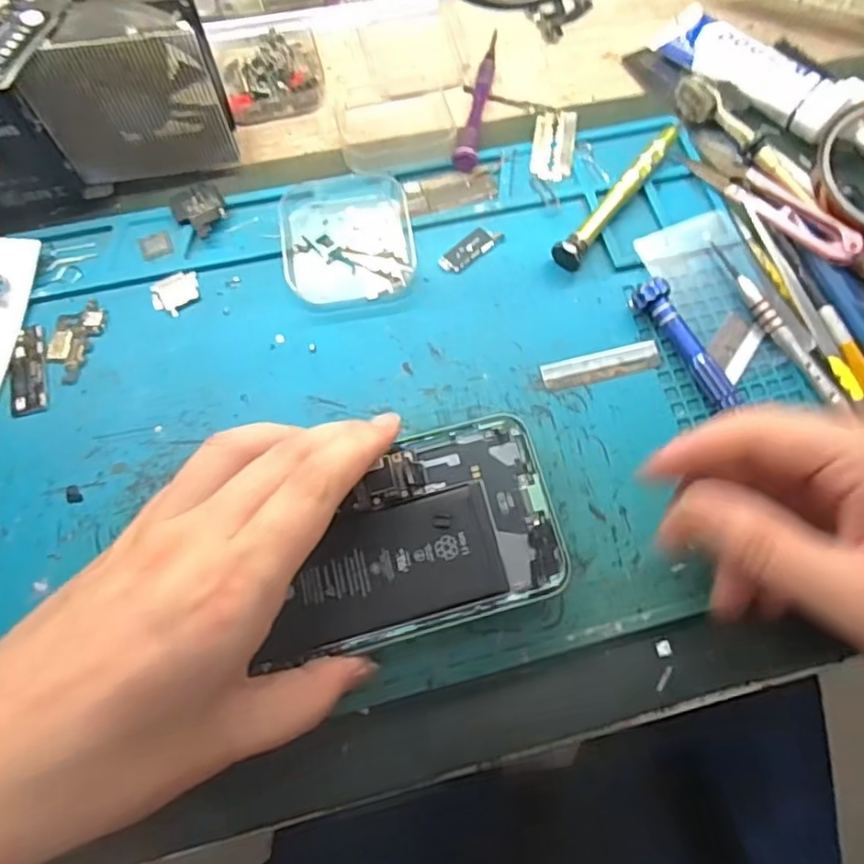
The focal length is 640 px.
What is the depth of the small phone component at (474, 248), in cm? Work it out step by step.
Opposite edges: (443, 271), (498, 231)
Real size across the line of sight ≈ 3.5 cm
Apparent size = sqrt((498 - 443)^2 + (271 - 231)^2) = 68 px
Distance from the camera = focal length * real size / apparent size = 640 * 3.5 / 68 = 32.9 cm
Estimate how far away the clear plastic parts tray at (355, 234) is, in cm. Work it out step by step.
Opposite edges: (281, 242), (414, 242)
Real size across the line of sight ≈ 6.7 cm
Apparent size = 414 - 281 = 133 px
Distance from the camera = focal length * real size / apparent size = 640 * 6.7 / 133 = 32.2 cm
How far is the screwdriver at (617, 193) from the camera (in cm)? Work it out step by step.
Opposite edges: (679, 131), (556, 264)
Real size across the line of sight ≈ 9.4 cm
Apparent size = sqrt((679 - 556)^2 + (264 - 131)^2) = 181 px
Distance from the camera = focal length * real size / apparent size = 640 * 9.4 / 181 = 33.2 cm
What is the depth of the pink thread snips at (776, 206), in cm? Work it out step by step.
Opposite edges: (696, 160), (854, 262)
Real size across the line of sight ≈ 9.6 cm
Apparent size = sqrt((854 - 696)^2 + (262 - 160)^2) = 188 px
Distance from the camera = focal length * real size / apparent size = 640 * 9.6 / 188 = 32.7 cm
